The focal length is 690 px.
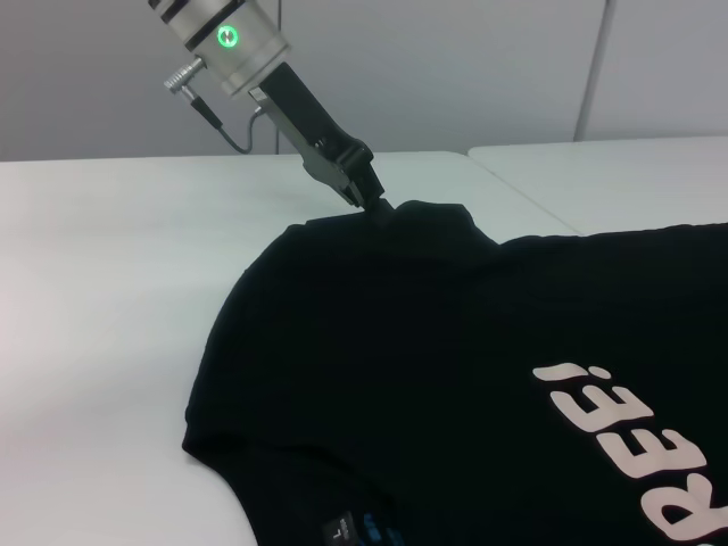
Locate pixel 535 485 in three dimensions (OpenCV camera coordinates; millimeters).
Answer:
(82, 105, 347)

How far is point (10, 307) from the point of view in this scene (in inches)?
17.87

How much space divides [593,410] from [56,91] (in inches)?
26.85

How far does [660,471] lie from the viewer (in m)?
0.363

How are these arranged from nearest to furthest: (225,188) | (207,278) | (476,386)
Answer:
(476,386) < (207,278) < (225,188)

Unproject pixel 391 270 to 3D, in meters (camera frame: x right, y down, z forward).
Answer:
(0.016, -0.004, 0.528)

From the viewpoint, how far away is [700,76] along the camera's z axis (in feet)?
3.092

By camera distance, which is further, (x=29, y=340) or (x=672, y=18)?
(x=672, y=18)

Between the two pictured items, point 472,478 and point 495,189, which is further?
point 495,189

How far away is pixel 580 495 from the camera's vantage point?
13.52 inches

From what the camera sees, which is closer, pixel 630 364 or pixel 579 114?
pixel 630 364

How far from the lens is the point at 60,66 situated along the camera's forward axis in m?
0.776

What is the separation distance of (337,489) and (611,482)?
140 mm

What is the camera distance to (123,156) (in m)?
0.841

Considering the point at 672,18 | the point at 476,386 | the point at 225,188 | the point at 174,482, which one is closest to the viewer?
the point at 174,482

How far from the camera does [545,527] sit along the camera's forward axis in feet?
1.061

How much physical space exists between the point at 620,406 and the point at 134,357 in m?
0.291

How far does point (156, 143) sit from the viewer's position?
841mm

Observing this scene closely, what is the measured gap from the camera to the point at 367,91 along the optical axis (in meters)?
0.861

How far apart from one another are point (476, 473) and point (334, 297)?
18.0 cm

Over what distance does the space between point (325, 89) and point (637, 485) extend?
2.066 feet

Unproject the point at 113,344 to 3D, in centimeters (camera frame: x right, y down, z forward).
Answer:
(-15.9, 4.3, 42.7)

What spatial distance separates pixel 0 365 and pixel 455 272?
12.36 inches
